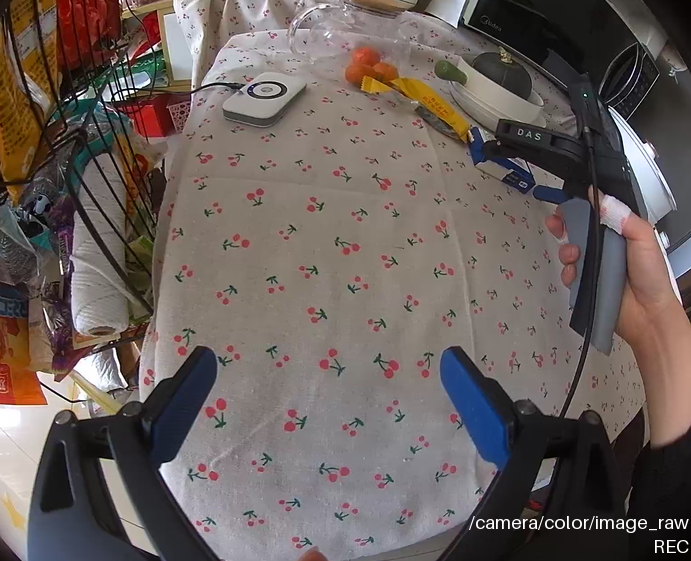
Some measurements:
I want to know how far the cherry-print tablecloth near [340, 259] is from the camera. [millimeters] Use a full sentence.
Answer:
Judging by eye, the cherry-print tablecloth near [340, 259] is 190mm from the camera.
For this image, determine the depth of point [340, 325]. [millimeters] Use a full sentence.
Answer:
Seen from the camera, point [340, 325] lies at a depth of 172mm.
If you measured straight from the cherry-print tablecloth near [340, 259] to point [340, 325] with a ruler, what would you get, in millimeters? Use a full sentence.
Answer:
The distance separating the cherry-print tablecloth near [340, 259] and point [340, 325] is roughly 46mm.
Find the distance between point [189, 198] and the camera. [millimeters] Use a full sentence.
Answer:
Point [189, 198] has a depth from the camera of 178mm.
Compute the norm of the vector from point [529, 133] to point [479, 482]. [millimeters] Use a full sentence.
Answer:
The vector from point [529, 133] to point [479, 482] has a length of 266mm.
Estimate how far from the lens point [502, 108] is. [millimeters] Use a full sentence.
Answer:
The picture puts point [502, 108] at a depth of 281mm.
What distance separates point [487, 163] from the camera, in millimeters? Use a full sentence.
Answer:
Judging by eye, point [487, 163] is 262mm from the camera.
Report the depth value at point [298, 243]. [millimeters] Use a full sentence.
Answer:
Seen from the camera, point [298, 243] lies at a depth of 187mm.
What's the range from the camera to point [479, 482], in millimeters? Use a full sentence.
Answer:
The camera's distance to point [479, 482] comes out to 145mm.
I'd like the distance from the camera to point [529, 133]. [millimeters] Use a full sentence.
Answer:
In this image, the depth of point [529, 133] is roughly 162mm.
